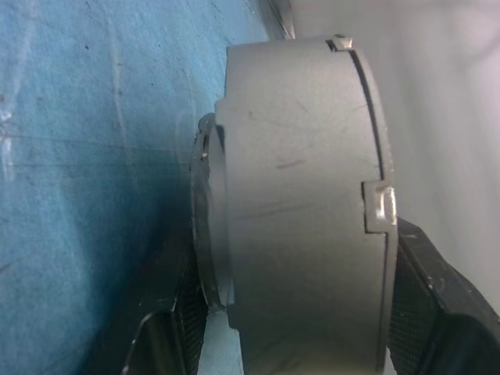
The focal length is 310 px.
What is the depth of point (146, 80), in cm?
10.7
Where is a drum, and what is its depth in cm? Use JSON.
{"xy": [296, 195], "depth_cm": 5.7}
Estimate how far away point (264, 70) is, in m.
0.064
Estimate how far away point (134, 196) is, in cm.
8.6
